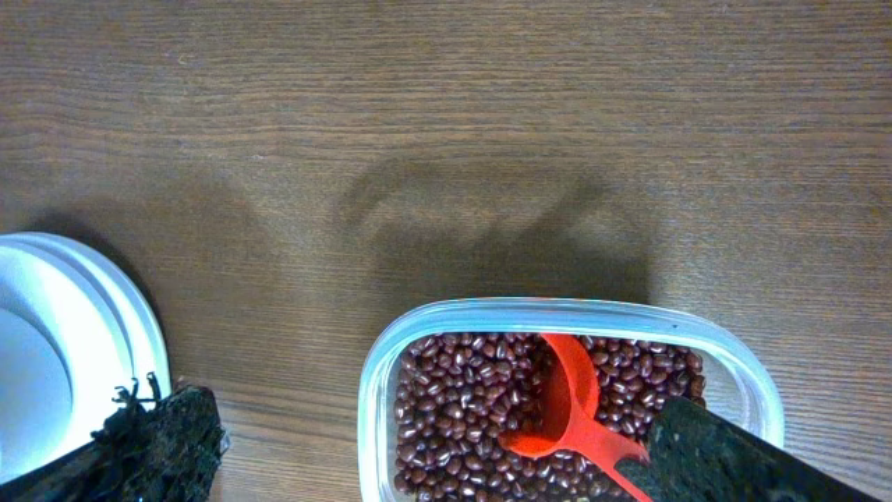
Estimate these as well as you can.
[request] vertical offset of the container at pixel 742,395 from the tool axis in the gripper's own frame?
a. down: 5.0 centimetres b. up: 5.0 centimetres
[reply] a.
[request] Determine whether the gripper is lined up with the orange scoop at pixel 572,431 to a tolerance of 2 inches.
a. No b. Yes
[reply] a.
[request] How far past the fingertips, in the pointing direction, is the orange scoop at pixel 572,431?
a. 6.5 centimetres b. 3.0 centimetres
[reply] a.
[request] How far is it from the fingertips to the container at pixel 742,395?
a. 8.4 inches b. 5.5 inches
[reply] b.
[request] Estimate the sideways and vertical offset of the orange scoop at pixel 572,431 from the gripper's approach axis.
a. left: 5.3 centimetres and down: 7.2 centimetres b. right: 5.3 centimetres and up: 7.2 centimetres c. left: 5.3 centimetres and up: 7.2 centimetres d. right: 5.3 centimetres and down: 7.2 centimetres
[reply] d.
